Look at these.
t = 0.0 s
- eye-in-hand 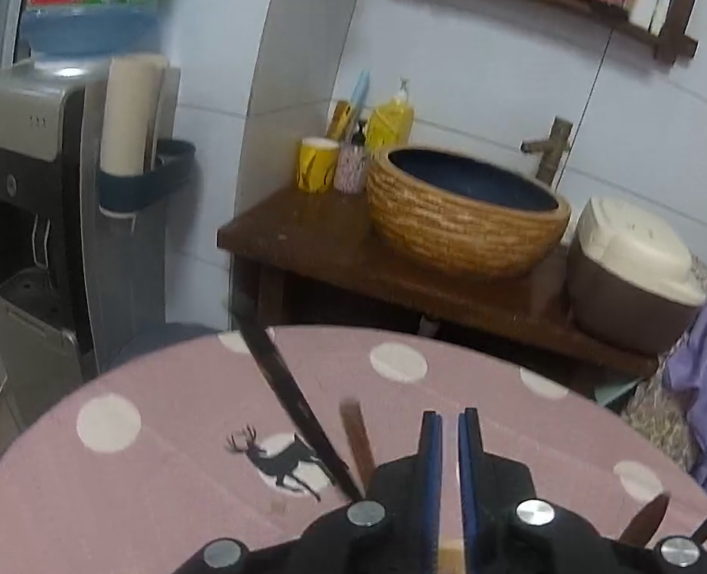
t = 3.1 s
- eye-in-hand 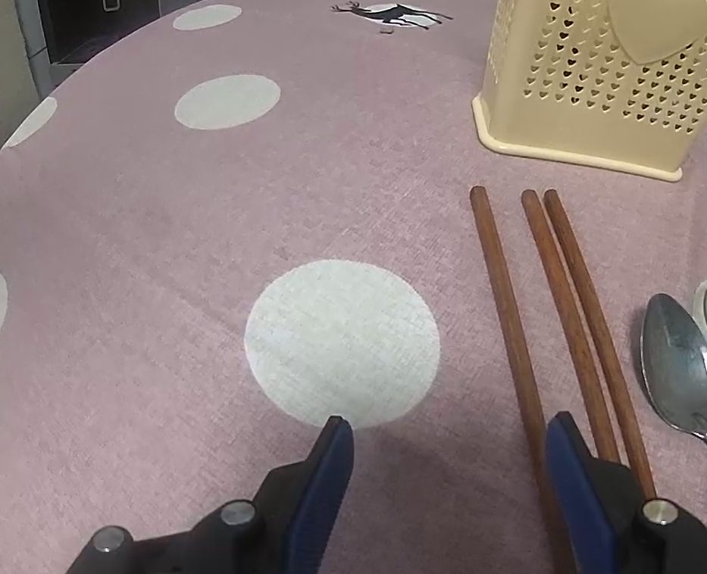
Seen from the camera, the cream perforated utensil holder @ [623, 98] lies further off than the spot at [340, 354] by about 3.8 centimeters.
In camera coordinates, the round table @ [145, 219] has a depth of 20.6 centimeters.
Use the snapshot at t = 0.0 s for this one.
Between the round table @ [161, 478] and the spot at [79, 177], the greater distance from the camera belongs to the spot at [79, 177].
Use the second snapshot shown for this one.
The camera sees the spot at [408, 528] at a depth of 12.3 centimeters.
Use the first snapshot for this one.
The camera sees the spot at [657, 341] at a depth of 63.4 centimeters.
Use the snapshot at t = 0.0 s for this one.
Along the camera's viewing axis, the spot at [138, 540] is 30.1 centimeters out.
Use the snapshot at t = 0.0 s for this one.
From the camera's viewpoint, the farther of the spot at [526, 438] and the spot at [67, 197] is the spot at [67, 197].
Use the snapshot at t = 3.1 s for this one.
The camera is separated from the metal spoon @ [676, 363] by 13.9 centimeters.
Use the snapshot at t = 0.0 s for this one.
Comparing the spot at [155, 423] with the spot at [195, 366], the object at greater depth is the spot at [195, 366].
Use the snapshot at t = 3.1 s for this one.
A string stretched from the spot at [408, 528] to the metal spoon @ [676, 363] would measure 11.3 centimeters.
